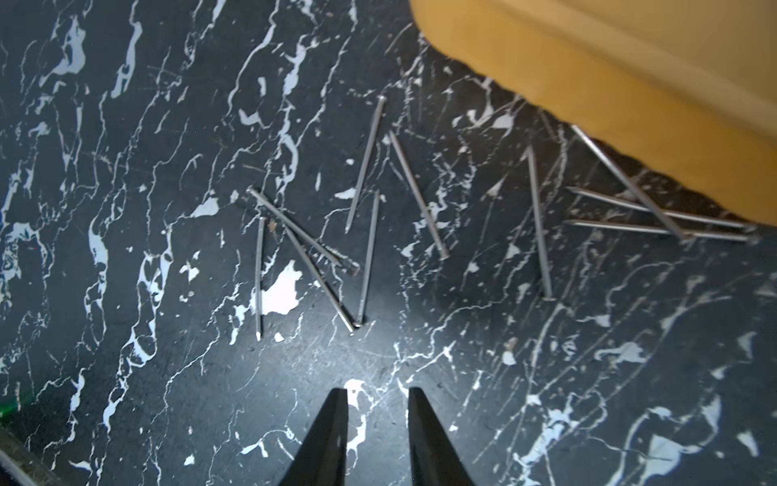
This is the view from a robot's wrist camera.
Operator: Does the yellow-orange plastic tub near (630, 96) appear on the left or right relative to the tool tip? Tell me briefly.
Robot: For the yellow-orange plastic tub near (630, 96), it's right.
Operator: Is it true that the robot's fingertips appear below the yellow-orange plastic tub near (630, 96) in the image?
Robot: Yep.
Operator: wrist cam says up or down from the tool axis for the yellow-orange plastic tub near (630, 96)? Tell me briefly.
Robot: Needs to go up.
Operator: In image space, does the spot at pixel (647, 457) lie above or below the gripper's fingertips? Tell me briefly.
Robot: The spot at pixel (647, 457) appears below the gripper's fingertips in the photo.
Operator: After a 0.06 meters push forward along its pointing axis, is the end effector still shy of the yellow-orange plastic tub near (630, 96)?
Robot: nope
